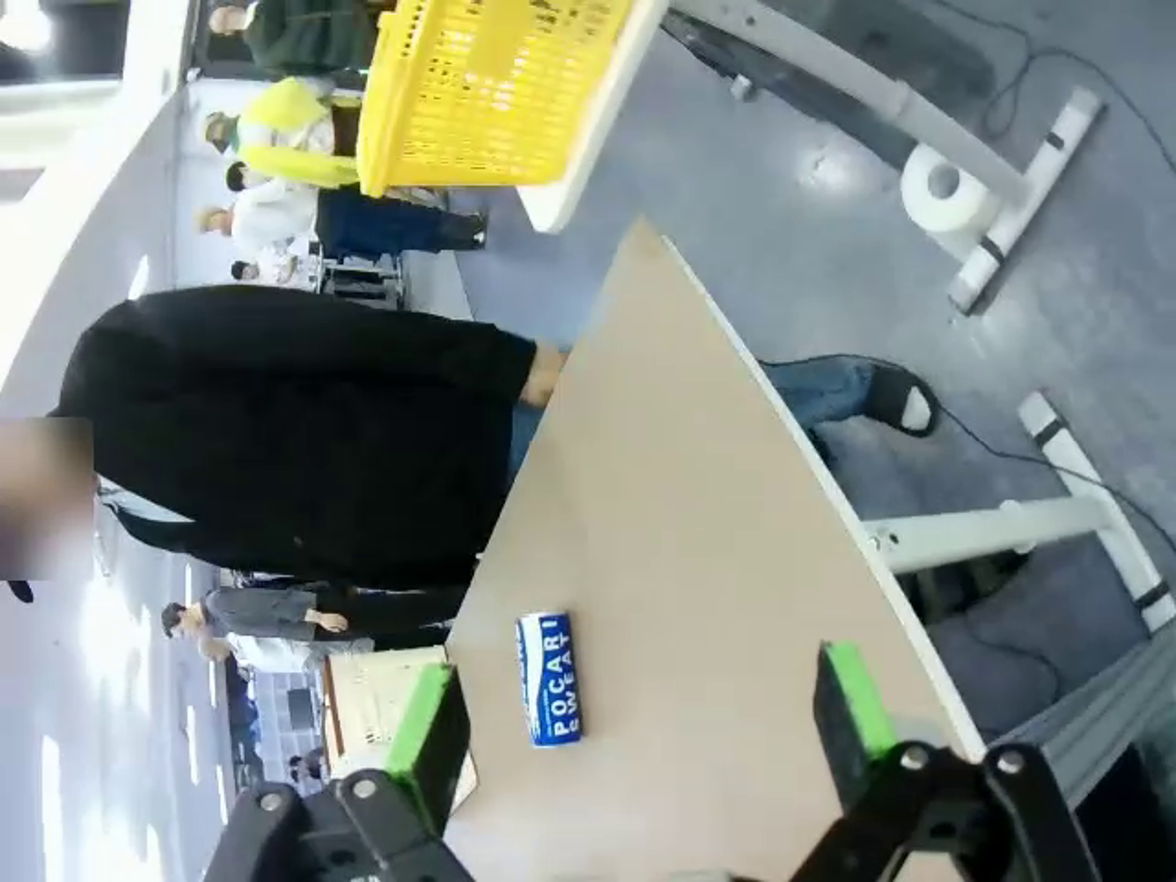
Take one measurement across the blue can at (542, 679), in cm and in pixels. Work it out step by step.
Physical span ≈ 5.1 cm
Edges: (523, 682), (576, 676)
Apparent span = √((576 − 523)² + (682 − 676)²) = 53 px
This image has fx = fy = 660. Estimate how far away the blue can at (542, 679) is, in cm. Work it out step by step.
Depth = focal length × physical span ÷ apparent span = 660 × 5.1 ÷ 53 = 63.5 cm
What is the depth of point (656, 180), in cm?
210.3
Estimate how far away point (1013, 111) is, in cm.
96.7
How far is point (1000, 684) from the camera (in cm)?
101.2
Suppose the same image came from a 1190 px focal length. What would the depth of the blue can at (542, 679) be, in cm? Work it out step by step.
Depth = focal length × physical span ÷ apparent span = 1190 × 5.1 ÷ 53 = 114.5 cm
